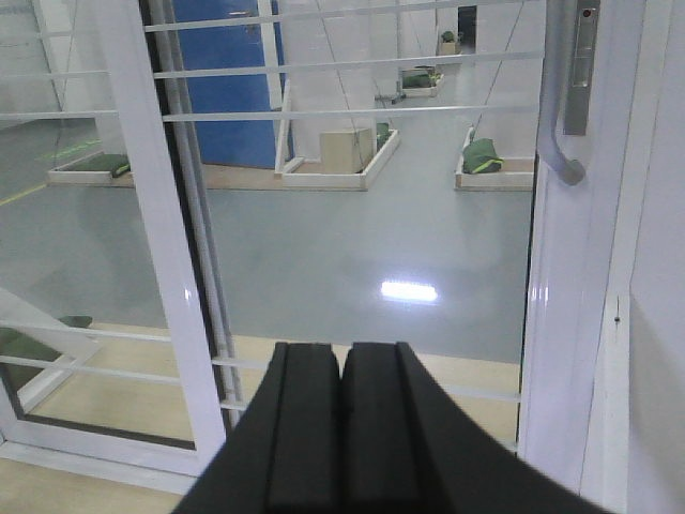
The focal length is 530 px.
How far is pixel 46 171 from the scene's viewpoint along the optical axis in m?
1.011

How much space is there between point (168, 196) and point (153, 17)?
0.281 meters

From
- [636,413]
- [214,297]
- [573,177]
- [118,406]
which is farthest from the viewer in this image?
[118,406]

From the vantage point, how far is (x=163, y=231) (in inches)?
37.13

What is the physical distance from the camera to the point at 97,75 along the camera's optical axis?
0.882 m

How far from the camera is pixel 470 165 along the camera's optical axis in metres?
0.757

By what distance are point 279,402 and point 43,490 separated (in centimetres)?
140.9

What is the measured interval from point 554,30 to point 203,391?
870 mm

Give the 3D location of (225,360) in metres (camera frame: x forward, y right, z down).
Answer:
(1.019, -0.226, 0.231)

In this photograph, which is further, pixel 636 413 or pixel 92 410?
pixel 92 410

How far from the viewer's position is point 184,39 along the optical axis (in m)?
0.816

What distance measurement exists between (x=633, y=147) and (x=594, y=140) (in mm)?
47

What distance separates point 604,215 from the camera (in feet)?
2.344

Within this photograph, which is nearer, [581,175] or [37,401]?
[581,175]

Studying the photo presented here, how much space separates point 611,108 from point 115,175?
80.5cm

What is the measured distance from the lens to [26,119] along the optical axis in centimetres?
96.7

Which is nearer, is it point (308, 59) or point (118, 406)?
point (308, 59)

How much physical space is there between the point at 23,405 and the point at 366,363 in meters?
1.508

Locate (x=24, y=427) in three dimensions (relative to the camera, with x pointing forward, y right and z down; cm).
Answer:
(131.6, -78.7, 46.4)

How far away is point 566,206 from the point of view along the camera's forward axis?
0.717m

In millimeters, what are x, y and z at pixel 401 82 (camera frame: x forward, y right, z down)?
(726, 80, -215)

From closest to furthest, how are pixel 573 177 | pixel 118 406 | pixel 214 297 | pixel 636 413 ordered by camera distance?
pixel 573 177 → pixel 636 413 → pixel 214 297 → pixel 118 406

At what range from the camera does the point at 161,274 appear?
3.218 feet
